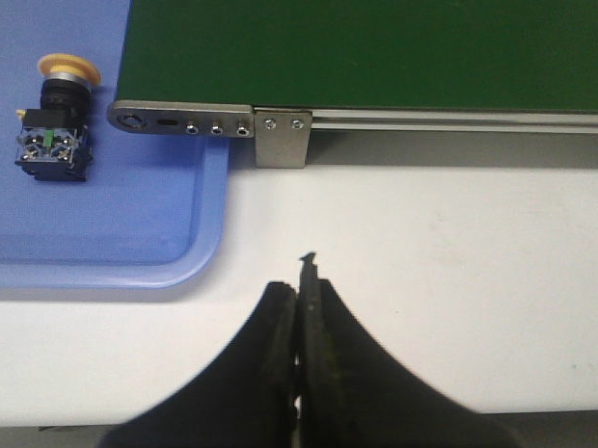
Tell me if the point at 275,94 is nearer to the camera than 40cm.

Yes

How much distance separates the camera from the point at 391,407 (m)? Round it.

0.07m

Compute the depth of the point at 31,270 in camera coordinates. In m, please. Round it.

0.28m

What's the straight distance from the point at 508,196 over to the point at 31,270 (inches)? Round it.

12in

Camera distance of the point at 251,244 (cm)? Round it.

31cm

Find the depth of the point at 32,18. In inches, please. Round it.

14in

